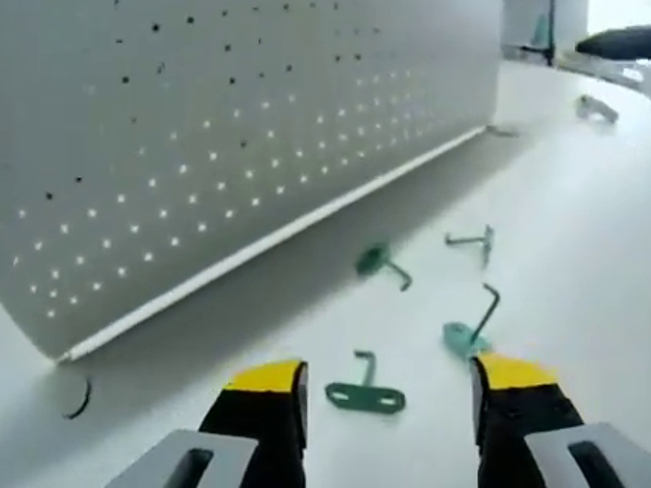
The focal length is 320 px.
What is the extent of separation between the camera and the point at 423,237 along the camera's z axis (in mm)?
287

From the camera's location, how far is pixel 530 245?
0.835 feet

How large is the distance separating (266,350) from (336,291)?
0.073m

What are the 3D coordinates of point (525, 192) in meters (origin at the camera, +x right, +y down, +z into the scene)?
(0.235, -0.058, 0.326)

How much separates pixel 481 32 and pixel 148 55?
458mm

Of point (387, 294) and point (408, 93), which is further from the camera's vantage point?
point (408, 93)

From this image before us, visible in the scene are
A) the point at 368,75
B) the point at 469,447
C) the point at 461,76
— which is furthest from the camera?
the point at 461,76

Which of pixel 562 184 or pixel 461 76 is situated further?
pixel 461 76

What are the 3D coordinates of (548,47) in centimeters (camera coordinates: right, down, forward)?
(140.5, -127.0, 143.6)

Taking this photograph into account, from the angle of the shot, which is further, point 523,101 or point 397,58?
point 523,101

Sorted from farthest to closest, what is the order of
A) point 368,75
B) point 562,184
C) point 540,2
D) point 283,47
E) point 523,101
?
point 540,2, point 523,101, point 562,184, point 368,75, point 283,47

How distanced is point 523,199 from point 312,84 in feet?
0.856

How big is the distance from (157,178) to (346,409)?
19.5cm

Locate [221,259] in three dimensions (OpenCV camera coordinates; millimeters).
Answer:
(-93, 15, 276)

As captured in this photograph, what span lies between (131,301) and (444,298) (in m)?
0.250

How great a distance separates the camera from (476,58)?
0.394 m

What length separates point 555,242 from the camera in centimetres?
25.1

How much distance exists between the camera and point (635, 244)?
22.1 centimetres

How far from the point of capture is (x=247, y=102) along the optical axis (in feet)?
0.742

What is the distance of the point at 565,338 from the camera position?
0.572 ft

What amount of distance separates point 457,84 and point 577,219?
0.253 metres

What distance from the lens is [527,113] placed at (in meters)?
0.575

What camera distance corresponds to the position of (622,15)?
2179 mm
